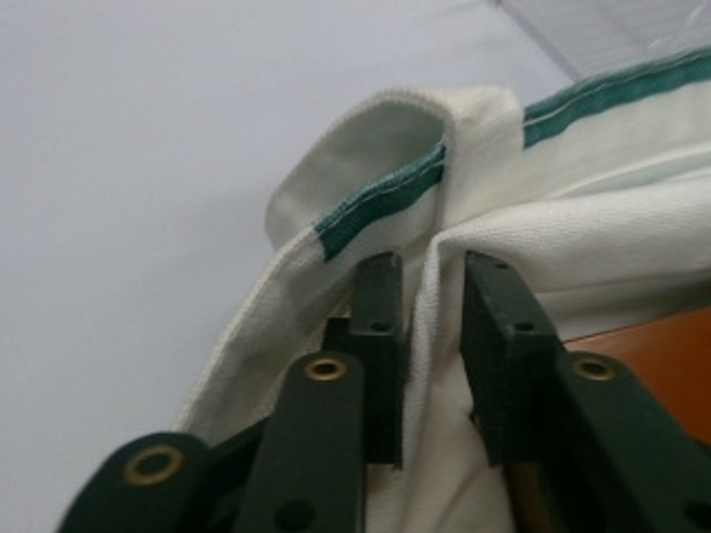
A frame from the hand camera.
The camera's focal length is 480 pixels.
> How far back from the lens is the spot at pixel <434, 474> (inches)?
3.8
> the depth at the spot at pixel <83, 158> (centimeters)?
19.0
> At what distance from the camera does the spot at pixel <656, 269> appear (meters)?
0.097
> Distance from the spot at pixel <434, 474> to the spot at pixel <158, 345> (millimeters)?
95
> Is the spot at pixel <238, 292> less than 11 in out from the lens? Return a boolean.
True
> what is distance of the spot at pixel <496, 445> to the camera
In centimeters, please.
7.8
